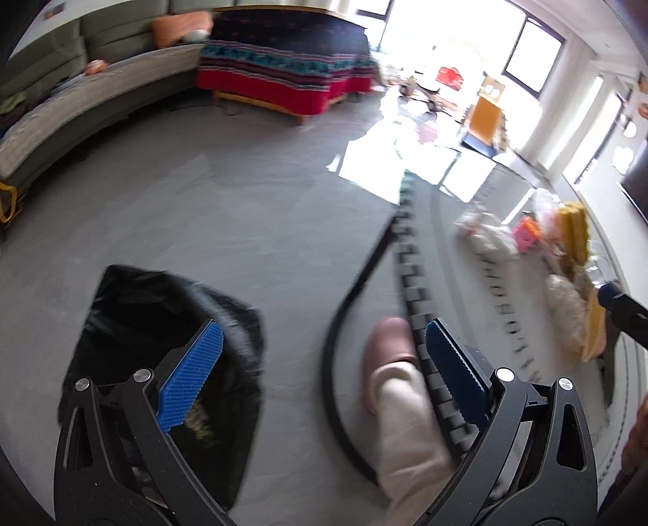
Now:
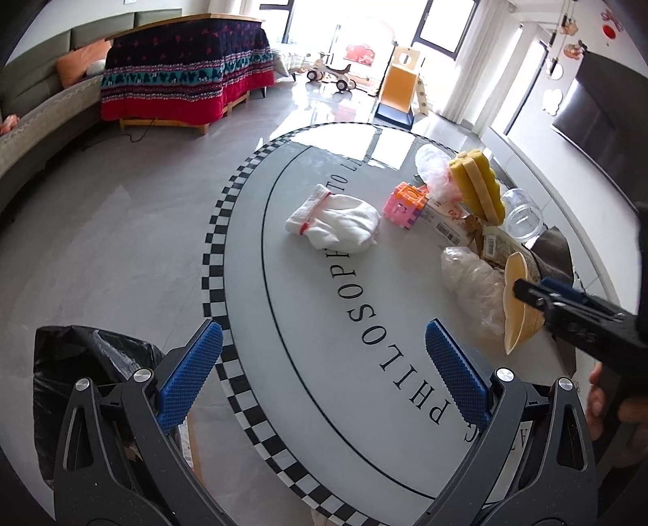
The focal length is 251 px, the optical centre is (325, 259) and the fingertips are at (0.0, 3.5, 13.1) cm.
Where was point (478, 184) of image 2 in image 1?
[576, 230]
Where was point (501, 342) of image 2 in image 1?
[578, 352]
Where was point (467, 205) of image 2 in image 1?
[565, 245]
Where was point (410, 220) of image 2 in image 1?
[530, 248]
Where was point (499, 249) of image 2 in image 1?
[583, 284]
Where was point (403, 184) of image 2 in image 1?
[527, 218]
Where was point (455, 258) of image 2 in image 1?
[560, 283]
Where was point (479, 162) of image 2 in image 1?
[581, 212]
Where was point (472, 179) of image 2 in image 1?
[574, 226]
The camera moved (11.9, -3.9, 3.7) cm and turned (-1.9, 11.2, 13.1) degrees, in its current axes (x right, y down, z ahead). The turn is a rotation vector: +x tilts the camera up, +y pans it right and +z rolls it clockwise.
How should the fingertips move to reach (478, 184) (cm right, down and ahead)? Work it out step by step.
Same point in image 1: (576, 230)
Lens distortion: too large to triangulate
Depth by eye: about 24.1 cm
Right of the camera: about 17.7 cm
Down from the camera: about -8.7 cm
From the fingertips = (right, down, depth) - fingertips = (17.7, -8.7, 24.1) - (0.0, 3.5, 13.1) = (17.7, -12.2, 11.0) cm
If I closed now, would that point be between the fingertips? no
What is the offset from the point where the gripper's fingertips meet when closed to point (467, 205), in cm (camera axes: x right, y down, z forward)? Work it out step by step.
Same point in image 1: (565, 245)
Lens distortion: too large to triangulate
Depth by eye: about 27.3 cm
Right of the camera: about 18.0 cm
Down from the camera: about -6.8 cm
From the fingertips = (right, down, depth) - fingertips = (18.0, -6.8, 27.3) - (0.0, 3.5, 13.1) = (18.0, -10.3, 14.2) cm
If I closed now, would that point be between the fingertips? no
